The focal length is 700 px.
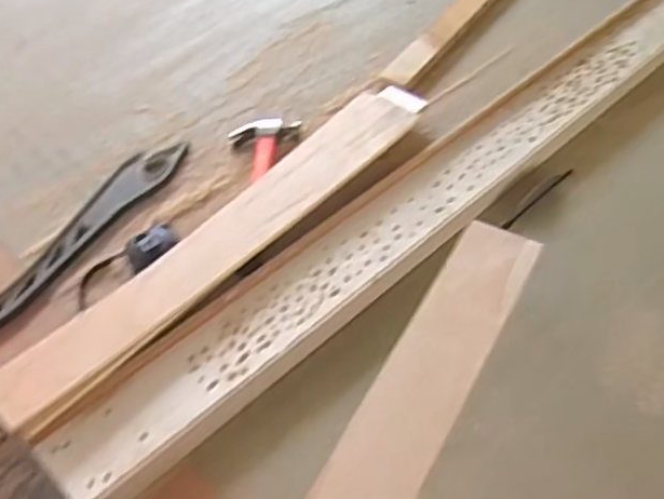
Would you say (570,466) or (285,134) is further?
(285,134)

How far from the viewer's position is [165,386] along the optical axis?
735mm

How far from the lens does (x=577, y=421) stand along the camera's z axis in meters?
0.716

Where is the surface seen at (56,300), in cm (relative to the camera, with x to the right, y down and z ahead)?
(-31.9, 5.9, 84.2)

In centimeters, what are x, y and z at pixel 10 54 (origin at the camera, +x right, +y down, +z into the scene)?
(-53.2, -32.3, 120.2)

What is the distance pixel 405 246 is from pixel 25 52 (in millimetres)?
774

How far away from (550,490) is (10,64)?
1.045 m

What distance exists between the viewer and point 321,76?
1.088m

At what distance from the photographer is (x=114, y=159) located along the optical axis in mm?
1028

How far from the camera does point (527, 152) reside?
0.919 m

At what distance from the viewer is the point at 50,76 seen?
116.4cm

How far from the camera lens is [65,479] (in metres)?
0.680

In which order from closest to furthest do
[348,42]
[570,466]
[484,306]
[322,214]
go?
[484,306], [570,466], [322,214], [348,42]

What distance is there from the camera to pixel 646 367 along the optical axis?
2.357ft

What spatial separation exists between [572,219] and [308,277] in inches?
13.74

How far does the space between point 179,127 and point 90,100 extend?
6.31 inches

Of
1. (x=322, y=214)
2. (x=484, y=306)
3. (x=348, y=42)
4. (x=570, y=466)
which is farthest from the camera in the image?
(x=348, y=42)

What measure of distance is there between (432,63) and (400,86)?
81 millimetres

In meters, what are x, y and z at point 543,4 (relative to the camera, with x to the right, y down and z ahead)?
(0.350, -0.405, 1.141)

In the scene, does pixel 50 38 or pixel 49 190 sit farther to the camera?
pixel 50 38

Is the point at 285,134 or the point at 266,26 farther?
the point at 266,26

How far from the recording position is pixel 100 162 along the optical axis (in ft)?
3.355

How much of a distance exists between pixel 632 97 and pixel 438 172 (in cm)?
32.0
